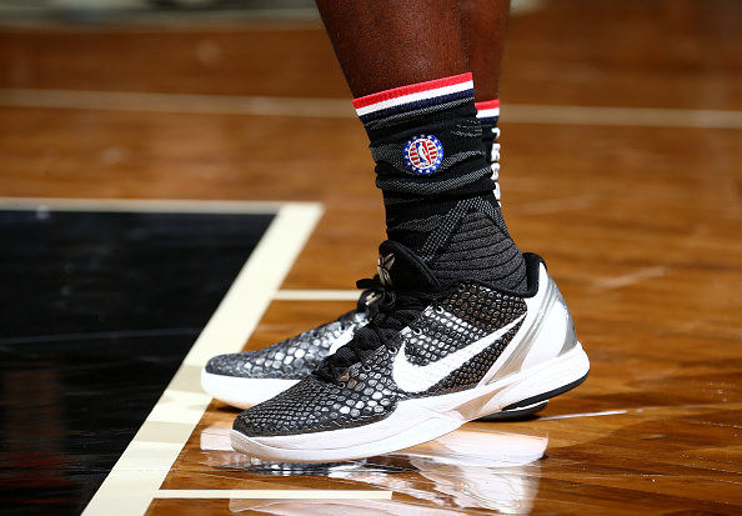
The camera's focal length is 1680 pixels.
Checking: how far is the shoe sole at 425,415 from my camera right now?
[A] 0.67 meters [B] 2.90 meters [C] 6.03 meters [D] 1.40 meters
D
Where along the depth axis is the sneaker at 422,366, counting from the camera?
[A] 2.25 meters [B] 1.40 meters [C] 3.64 meters [D] 5.87 meters
B
Depth estimate for the black sock at 441,181, please.
[A] 1.38 meters [B] 1.94 meters [C] 0.70 meters [D] 0.98 meters
A
What's the straight distance from the sneaker at 422,366 over to the shoe sole at 425,415?
[A] 0.04 meters [B] 0.08 meters
A
